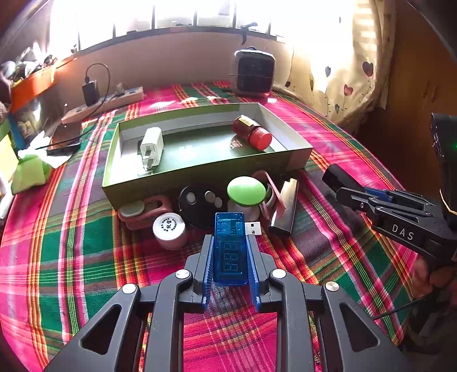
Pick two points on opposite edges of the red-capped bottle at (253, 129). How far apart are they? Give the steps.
Real size ≈ 3.1 cm
Edges: (245, 141), (259, 123)
Size in the image = √((259 - 245)² + (141 - 123)²) = 23 px
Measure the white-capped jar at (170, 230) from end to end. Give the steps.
Real size ≈ 3.1 cm
Edges: (162, 214), (179, 248)
Size in the image = √((179 - 162)² + (248 - 214)²) = 38 px
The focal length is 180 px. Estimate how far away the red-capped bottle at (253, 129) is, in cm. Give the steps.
Distance = focal length · real size / size in the image = 180 · 3.1 / 23 = 24.3 cm
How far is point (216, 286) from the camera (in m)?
0.121
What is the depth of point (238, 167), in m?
0.176
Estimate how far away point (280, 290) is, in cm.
7.0
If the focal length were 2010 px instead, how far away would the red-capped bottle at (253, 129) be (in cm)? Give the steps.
Distance = focal length · real size / size in the image = 2010 · 3.1 / 23 = 270.9 cm
